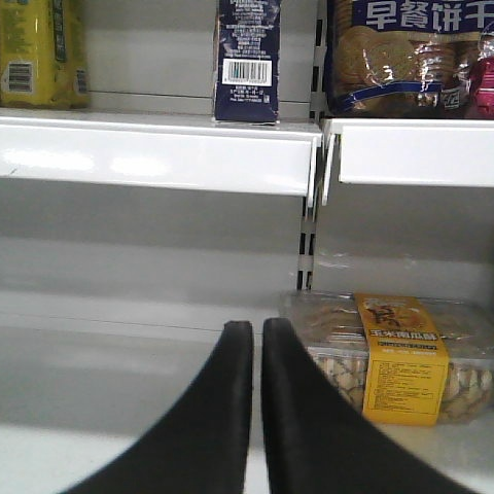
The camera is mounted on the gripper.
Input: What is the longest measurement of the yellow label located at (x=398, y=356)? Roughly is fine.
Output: 6 in.
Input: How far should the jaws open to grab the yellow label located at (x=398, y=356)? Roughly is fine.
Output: 3 in.
